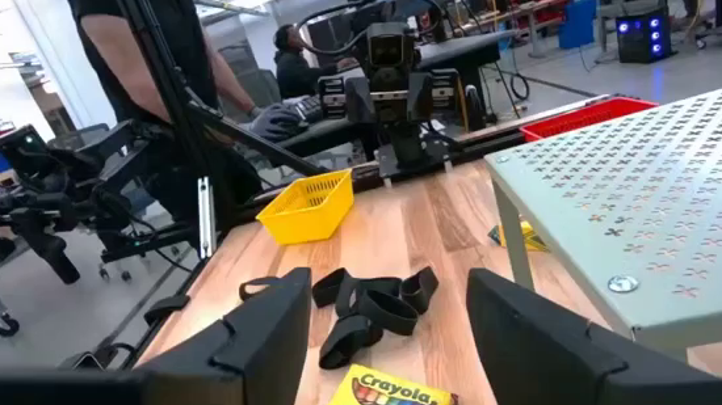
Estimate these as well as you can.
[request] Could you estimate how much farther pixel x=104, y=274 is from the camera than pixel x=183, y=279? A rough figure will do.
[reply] 108 inches.
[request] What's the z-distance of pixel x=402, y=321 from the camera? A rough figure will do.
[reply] 15 inches.
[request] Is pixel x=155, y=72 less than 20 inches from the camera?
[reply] No.
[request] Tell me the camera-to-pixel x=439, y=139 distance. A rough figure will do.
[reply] 31 inches.
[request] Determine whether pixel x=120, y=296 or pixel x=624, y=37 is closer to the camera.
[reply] Pixel x=120, y=296.
